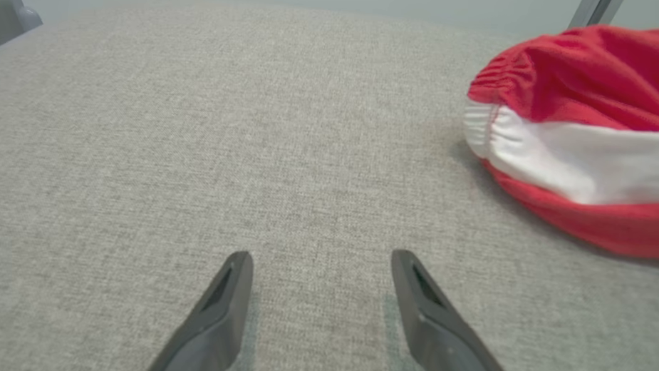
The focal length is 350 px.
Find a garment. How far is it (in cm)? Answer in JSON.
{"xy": [630, 155], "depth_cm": 11.1}
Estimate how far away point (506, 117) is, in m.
0.133
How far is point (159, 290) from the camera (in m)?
0.115
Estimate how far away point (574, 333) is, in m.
0.111
